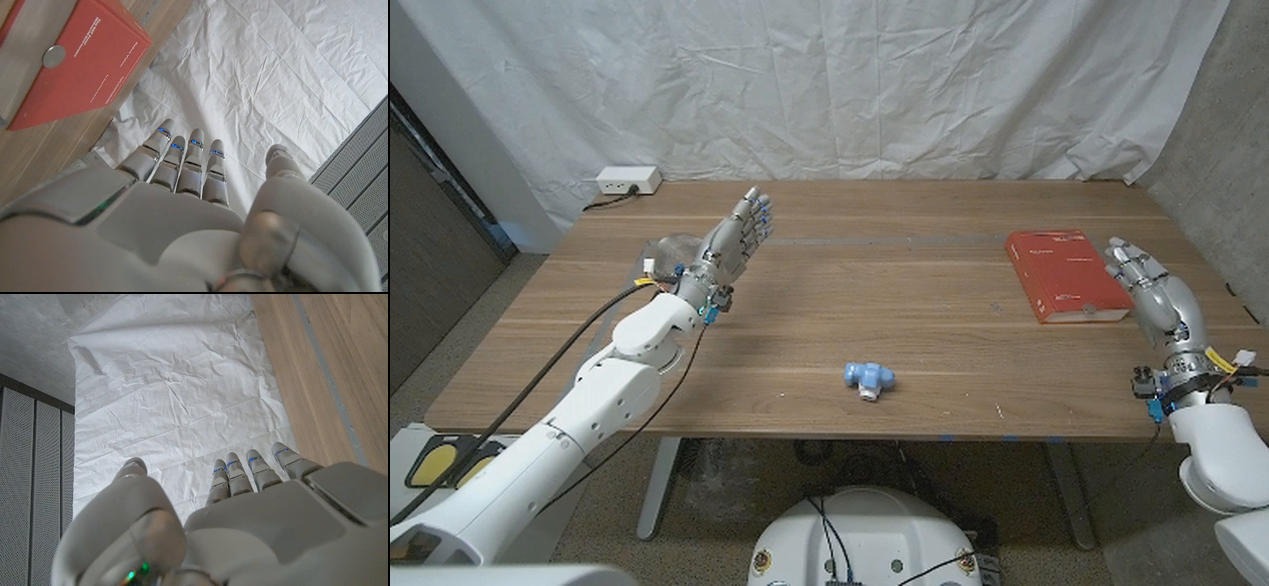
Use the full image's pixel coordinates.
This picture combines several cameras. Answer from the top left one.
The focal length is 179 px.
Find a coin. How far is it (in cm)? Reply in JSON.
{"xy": [53, 56], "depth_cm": 16.8}
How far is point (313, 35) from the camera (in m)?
0.686
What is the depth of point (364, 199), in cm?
128.3
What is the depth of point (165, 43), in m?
0.618
